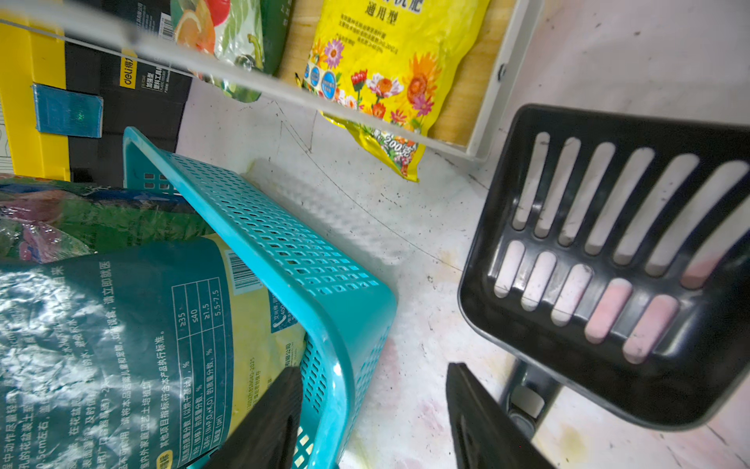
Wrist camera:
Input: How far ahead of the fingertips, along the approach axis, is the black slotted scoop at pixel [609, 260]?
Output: 0.048 m
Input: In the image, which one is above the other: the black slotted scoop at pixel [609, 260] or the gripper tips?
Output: The black slotted scoop at pixel [609, 260]
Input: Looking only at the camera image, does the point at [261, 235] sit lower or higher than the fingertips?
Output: Higher
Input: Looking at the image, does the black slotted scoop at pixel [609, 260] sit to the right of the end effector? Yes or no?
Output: Yes
